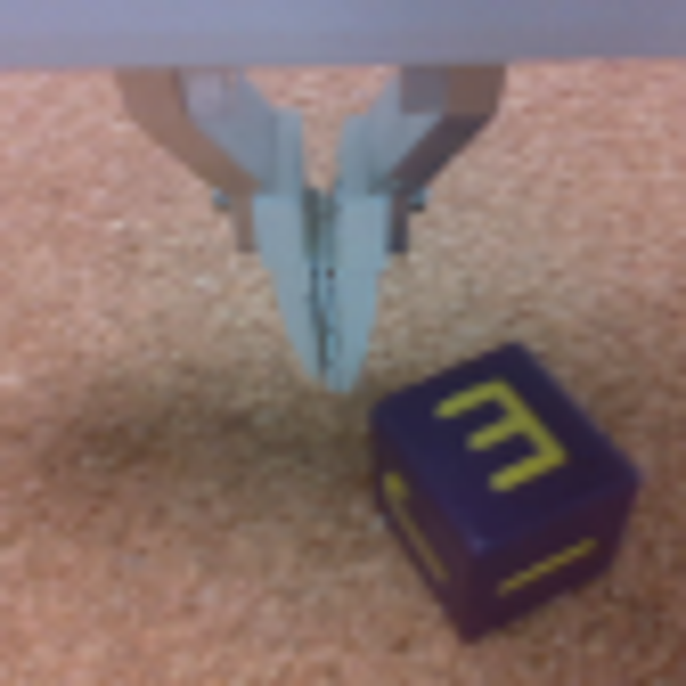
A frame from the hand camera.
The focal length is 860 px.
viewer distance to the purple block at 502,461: 15 centimeters.
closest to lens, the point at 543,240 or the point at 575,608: The point at 575,608.
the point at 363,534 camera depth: 18 centimeters.
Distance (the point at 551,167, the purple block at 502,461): 14 centimeters.
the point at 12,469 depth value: 19 centimeters.
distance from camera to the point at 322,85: 28 centimeters.
